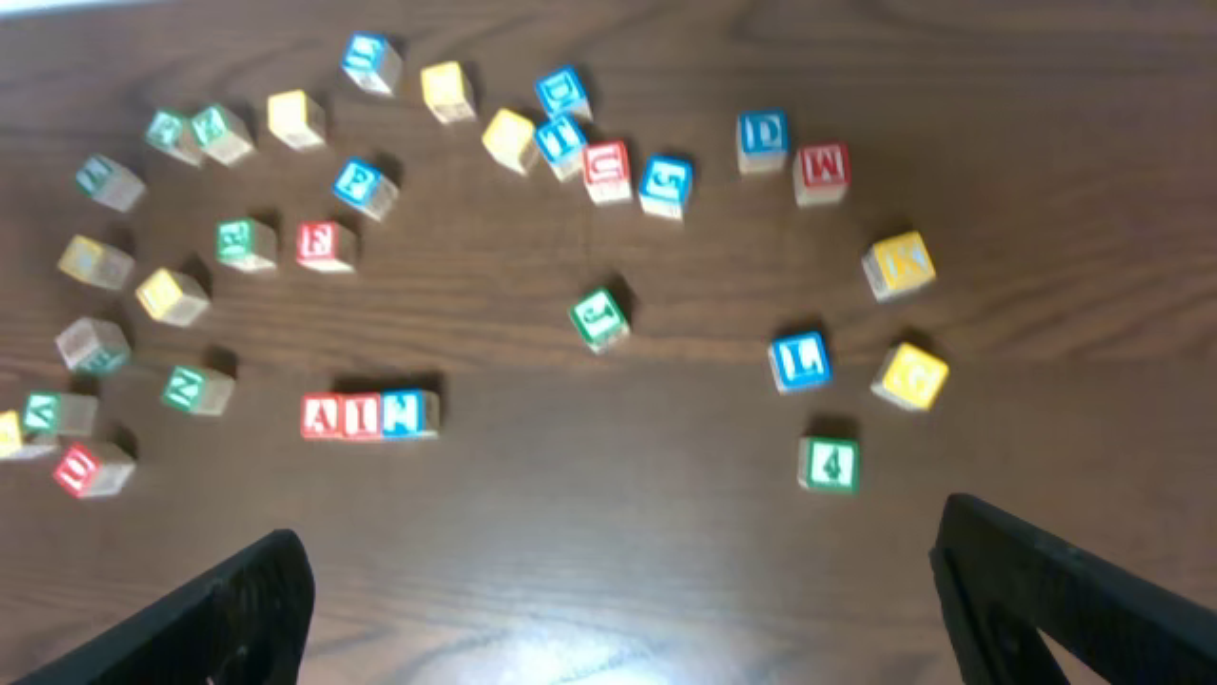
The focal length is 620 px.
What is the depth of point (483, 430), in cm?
44.3
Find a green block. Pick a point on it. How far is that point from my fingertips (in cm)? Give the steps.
Where the fingertips would meet: pixel (601, 566), depth: about 9.5 cm
Green block: pixel (830, 457), depth: about 37.7 cm
Forward = object depth - fingertip depth = 37.7 - 9.5 = 28.2 cm
Right of the fingertips: about 13.9 cm
Down from the fingertips: about 3.7 cm
Straight-line distance = sqrt(forward^2 + right^2 + down^2) = sqrt(28.2^2 + 13.9^2 + 3.7^2) = 31.7 cm
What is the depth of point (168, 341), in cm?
49.4
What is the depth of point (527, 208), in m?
0.47
